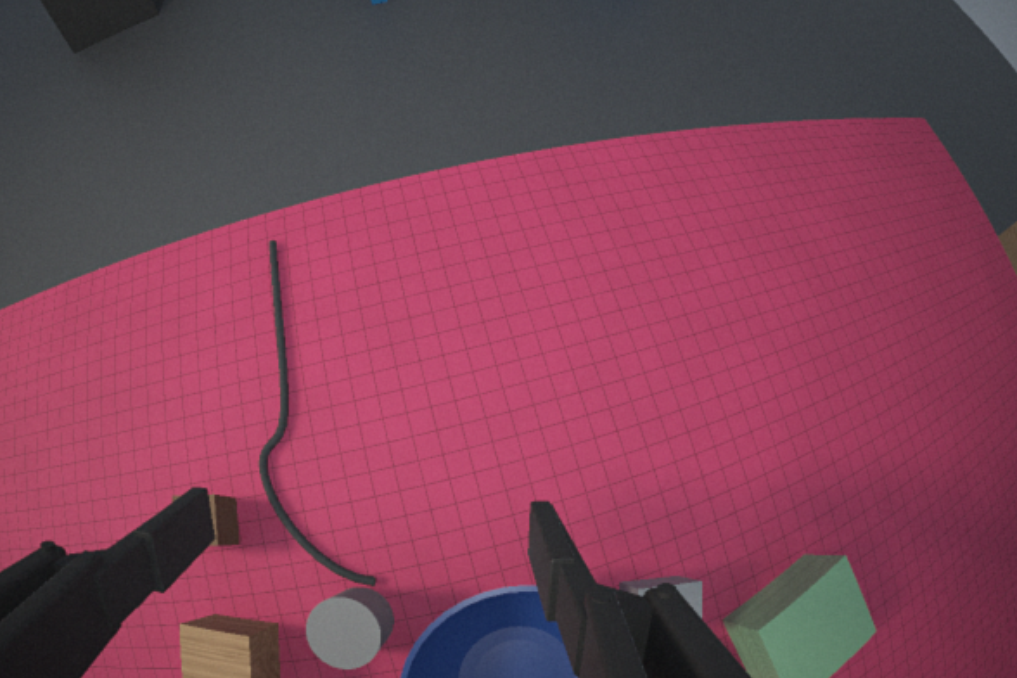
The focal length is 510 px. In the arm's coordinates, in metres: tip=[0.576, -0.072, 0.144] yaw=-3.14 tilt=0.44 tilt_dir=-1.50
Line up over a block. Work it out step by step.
Block: at (801, 626)
Going straight down, the gripper lands at: (407, 525)
Gap right in the image ≈ 0.213 m
Gap up in the image ≈ -0.074 m
Image right, in the arm's axes = (cos(yaw), sin(yaw)) = (cos(-3.14), sin(-3.14)) = (-1.000, -0.002)
Image up, in the arm's axes = (-sin(yaw), cos(yaw)) = (0.002, -1.000)
Move = gap right × image right + gap up × image up = 0.213 × (-1.000, -0.002) + (-0.074) × (0.002, -1.000) = (-0.213, 0.074) m
Goal = tip + move = (0.576, -0.072) + (-0.213, 0.074) = (0.363, 0.002) m
Distance to move = √((-0.213)² + 0.074²) = 0.225 m
Lined up to begin with (within 0.02 m)? 0.225 ≥ 0.02, so no
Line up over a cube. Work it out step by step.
Cube: at (230, 659)
Going straight down, the gripper lands at: (407, 525)
Gap right in the image ≈ -0.087 m
Gap up in the image ≈ -0.079 m
Image right, in the arm's axes = (cos(yaw), sin(yaw)) = (cos(-3.14), sin(-3.14)) = (-1.000, -0.002)
Image up, in the arm's axes = (-sin(yaw), cos(yaw)) = (0.002, -1.000)
Move = gap right × image right + gap up × image up = -0.087 × (-1.000, -0.002) + (-0.079) × (0.002, -1.000) = (0.087, 0.079) m
Goal = tip + move = (0.576, -0.072) + (0.087, 0.079) = (0.663, 0.007) m
Distance to move = √(0.087² + 0.079²) = 0.118 m
Lined up to begin with (within 0.02 m)? 0.118 ≥ 0.02, so no
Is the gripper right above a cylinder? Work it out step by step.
Cylinder: at (350, 626)
Going straight down, the gripper lands at: (407, 525)
Gap right in the image ≈ -0.023 m
Gap up in the image ≈ -0.052 m
Image right, in the arm's axes = (cos(yaw), sin(yaw)) = (cos(-3.14), sin(-3.14)) = (-1.000, -0.002)
Image up, in the arm's axes = (-sin(yaw), cos(yaw)) = (0.002, -1.000)
Move = gap right × image right + gap up × image up = -0.023 × (-1.000, -0.002) + (-0.052) × (0.002, -1.000) = (0.023, 0.052) m
Goal = tip + move = (0.576, -0.072) + (0.023, 0.052) = (0.599, -0.020) m
Distance to move = √(0.023² + 0.052²) = 0.057 m
Lined up (within 0.02 m)? 0.057 ≥ 0.02, so no
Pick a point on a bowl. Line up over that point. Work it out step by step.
Bowl: at (492, 675)
Going straight down, the gripper lands at: (407, 525)
Gap right in the image ≈ 0.046 m
Gap up in the image ≈ -0.087 m
Image right, in the arm's axes = (cos(yaw), sin(yaw)) = (cos(-3.14), sin(-3.14)) = (-1.000, -0.002)
Image up, in the arm's axes = (-sin(yaw), cos(yaw)) = (0.002, -1.000)
Move = gap right × image right + gap up × image up = 0.046 × (-1.000, -0.002) + (-0.087) × (0.002, -1.000) = (-0.046, 0.087) m
Goal = tip + move = (0.576, -0.072) + (-0.046, 0.087) = (0.530, 0.015) m
Distance to move = √((-0.046)² + 0.087²) = 0.098 m
Lined up to begin with (within 0.02 m)? 0.098 ≥ 0.02, so no
